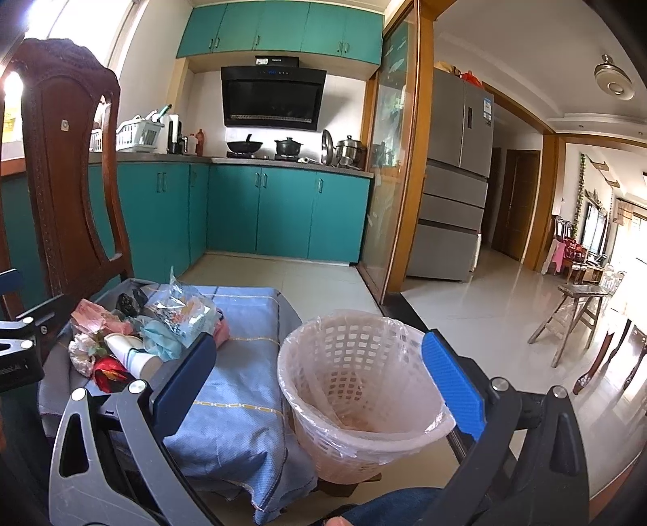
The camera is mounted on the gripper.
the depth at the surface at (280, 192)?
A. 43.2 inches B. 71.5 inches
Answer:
B.
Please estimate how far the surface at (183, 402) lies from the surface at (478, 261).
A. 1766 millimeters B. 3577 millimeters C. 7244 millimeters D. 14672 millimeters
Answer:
B.
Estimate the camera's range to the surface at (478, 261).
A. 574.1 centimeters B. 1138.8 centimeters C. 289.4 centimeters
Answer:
C.
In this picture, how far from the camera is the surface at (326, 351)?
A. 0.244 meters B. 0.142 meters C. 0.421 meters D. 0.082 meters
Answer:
C.
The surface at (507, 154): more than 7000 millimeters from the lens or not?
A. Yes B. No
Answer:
B.
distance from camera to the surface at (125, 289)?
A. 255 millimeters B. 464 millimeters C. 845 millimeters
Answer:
B.
